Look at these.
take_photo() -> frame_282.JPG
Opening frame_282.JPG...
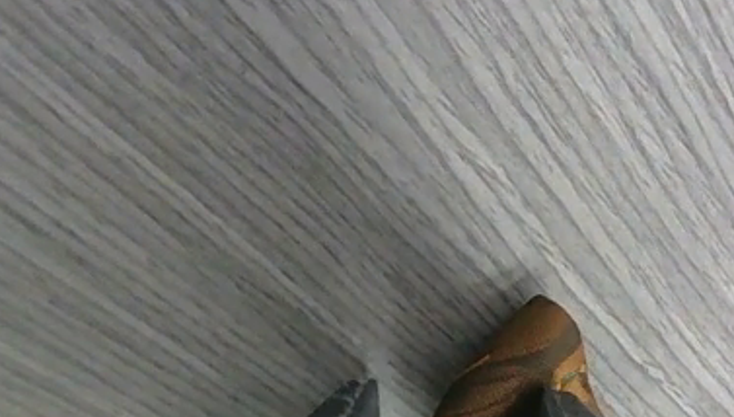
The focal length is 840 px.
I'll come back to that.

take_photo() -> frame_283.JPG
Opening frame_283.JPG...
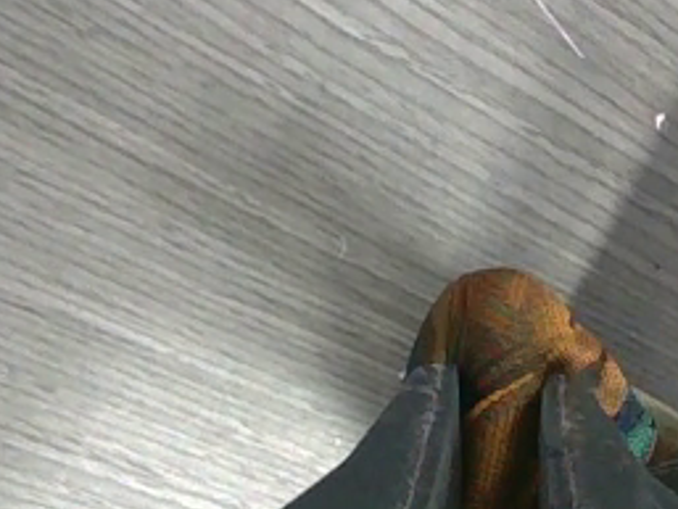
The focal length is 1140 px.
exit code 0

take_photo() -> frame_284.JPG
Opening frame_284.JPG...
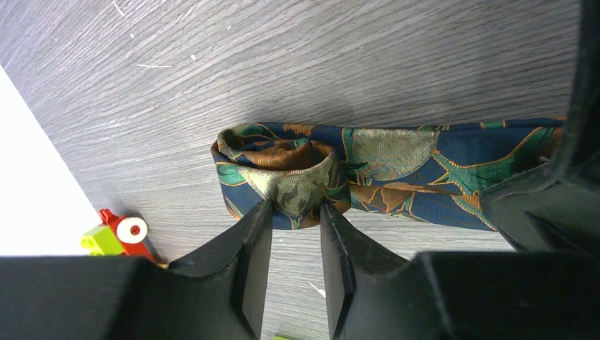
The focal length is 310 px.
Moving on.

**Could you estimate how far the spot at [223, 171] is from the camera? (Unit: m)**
Estimated at 0.151 m.

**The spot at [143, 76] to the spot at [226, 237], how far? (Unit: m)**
That's roughly 0.175 m.

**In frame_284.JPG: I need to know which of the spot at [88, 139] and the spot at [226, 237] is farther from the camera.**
The spot at [88, 139] is farther.

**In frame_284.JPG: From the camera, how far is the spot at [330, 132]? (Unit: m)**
About 0.153 m from the camera.

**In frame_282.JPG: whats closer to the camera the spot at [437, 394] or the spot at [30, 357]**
Pretty sure it's the spot at [30, 357].

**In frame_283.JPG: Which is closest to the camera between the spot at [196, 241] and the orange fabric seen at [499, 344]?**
The closer one is the orange fabric seen at [499, 344].

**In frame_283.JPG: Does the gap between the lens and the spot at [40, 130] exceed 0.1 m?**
Yes

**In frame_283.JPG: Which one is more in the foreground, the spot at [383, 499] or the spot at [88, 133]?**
The nearer one is the spot at [383, 499].

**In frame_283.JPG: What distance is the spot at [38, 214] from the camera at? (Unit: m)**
About 0.196 m from the camera.

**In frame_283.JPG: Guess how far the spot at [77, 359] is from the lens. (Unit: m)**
Somewhere near 0.204 m.

